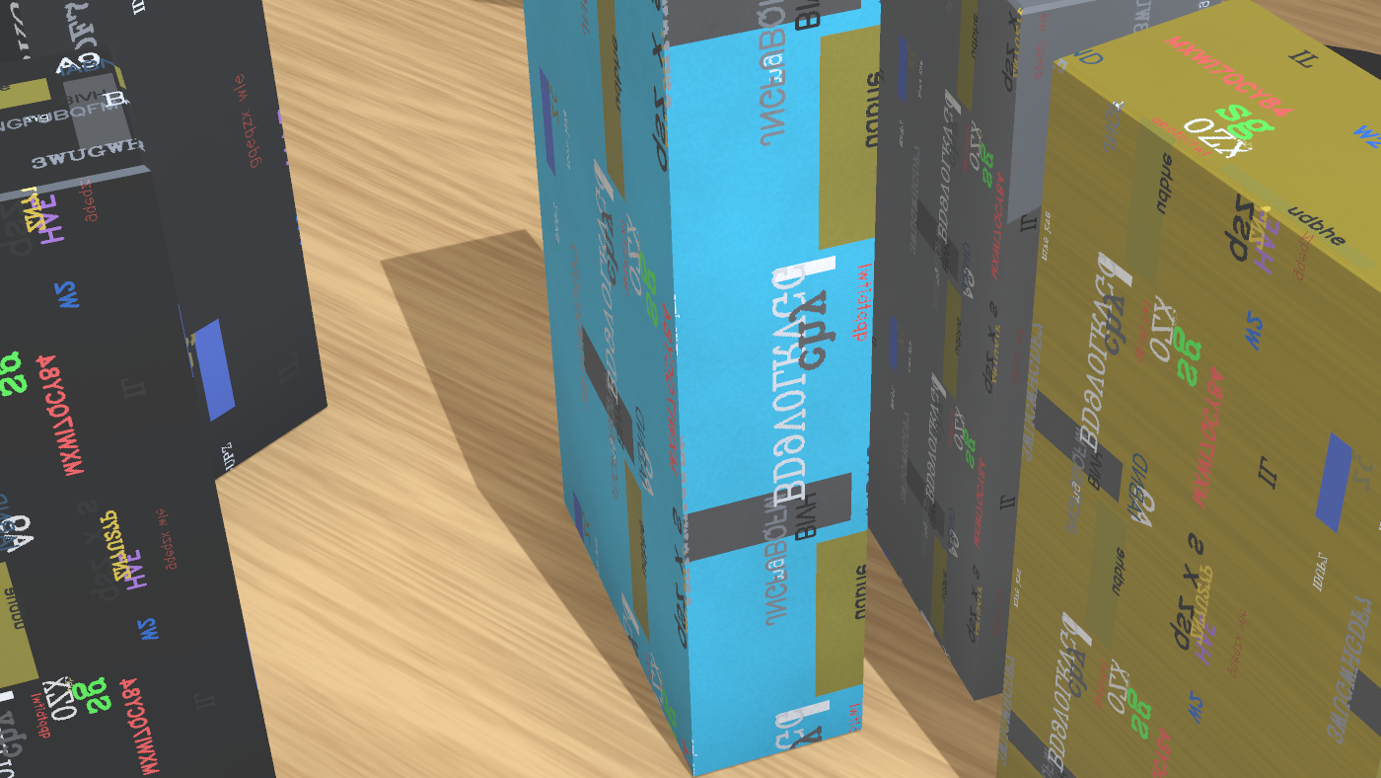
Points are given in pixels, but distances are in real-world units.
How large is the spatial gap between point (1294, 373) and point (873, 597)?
19.8 cm

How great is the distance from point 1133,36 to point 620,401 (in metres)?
0.141

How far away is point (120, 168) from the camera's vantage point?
337mm

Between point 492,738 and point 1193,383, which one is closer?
point 1193,383

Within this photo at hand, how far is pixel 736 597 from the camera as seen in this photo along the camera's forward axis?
44.5 cm

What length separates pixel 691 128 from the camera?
37.7 centimetres

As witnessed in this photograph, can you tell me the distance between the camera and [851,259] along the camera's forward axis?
15.94 inches

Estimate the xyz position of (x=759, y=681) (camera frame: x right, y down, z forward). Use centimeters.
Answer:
(1.4, 5.9, 46.2)

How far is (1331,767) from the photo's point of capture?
35.2 cm

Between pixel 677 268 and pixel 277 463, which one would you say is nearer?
pixel 677 268

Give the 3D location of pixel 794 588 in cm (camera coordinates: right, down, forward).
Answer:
(2.0, 3.9, 44.9)

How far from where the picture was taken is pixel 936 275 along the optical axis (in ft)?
1.480

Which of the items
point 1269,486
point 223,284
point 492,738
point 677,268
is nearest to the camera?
point 1269,486

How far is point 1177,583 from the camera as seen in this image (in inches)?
14.66

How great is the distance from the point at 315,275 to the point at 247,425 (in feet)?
0.250

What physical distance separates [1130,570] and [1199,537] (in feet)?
0.076

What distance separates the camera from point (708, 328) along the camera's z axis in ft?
1.323

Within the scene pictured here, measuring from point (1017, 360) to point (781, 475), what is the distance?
4.9cm

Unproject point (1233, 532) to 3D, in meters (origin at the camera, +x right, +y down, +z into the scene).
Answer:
(0.083, 0.022, 0.353)

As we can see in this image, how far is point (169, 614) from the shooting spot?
388 mm

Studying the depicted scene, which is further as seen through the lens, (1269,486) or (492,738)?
(492,738)

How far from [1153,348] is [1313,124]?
42 mm

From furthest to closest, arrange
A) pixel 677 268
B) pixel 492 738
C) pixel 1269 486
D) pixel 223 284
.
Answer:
pixel 223 284 > pixel 492 738 > pixel 677 268 > pixel 1269 486
